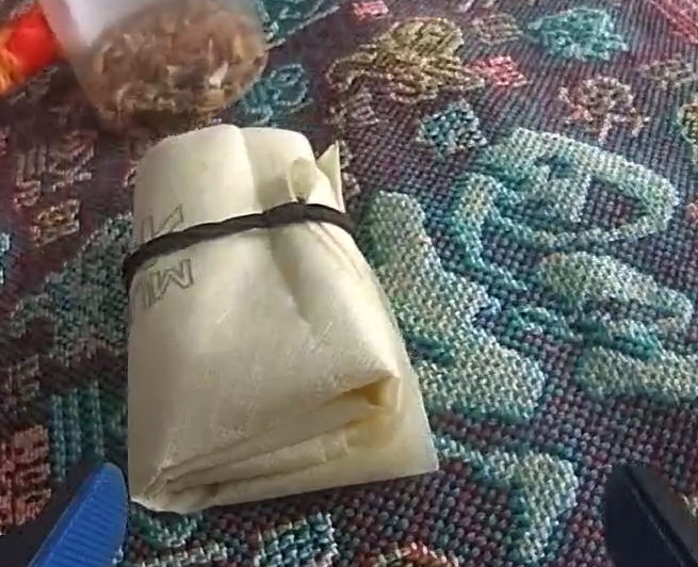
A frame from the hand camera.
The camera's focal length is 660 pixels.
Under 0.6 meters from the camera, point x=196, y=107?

Yes

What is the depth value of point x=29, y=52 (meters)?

0.258 meters

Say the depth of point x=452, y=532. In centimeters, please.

15.0 centimeters

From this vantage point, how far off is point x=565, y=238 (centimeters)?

19.4 centimeters

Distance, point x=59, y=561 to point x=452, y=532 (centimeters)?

9.5 centimeters

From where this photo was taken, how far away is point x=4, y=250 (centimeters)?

23.5 centimeters

